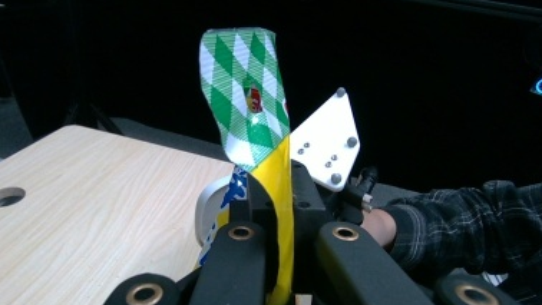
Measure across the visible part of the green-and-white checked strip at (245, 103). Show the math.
Real span ≈ 3.4 cm
Edges: (232, 29), (256, 164)
Apparent span = sqrt((256 - 232)^2 + (164 - 29)^2) = 137 px
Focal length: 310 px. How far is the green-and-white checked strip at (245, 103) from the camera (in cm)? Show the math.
Distance = focal length * real span / apparent span = 310 * 3.4 / 137 = 7.7 cm
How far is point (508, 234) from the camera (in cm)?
38.4
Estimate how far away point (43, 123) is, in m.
1.558
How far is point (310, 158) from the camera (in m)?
0.207
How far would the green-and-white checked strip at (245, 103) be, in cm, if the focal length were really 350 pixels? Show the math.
Distance = focal length * real span / apparent span = 350 * 3.4 / 137 = 8.7 cm
